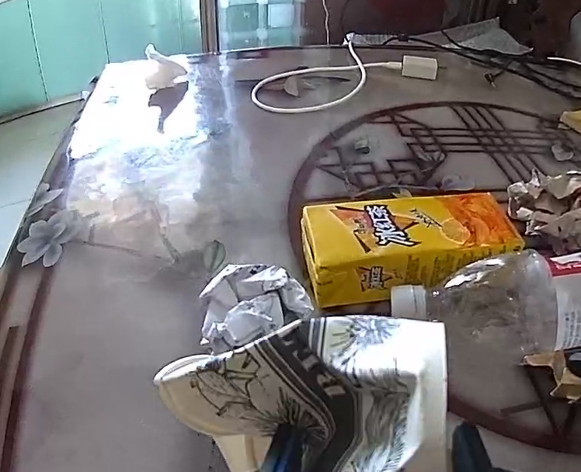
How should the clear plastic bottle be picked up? Grip it gently around its side so that the thin plastic doesn't buckle or roll away.
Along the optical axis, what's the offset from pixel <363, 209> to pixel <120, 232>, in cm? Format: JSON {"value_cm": 6}
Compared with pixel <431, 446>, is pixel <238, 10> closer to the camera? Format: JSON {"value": false}
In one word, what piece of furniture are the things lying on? Table
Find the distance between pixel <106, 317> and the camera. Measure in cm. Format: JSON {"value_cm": 29}
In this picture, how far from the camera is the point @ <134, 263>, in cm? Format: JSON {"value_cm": 33}
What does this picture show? A crushed paper cup is in front of the camera, with a yellow drink carton, a clear plastic bottle, crumpled paper and a white cable lying beyond it.
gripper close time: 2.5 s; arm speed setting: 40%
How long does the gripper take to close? The gripper takes 2.5 s to close.
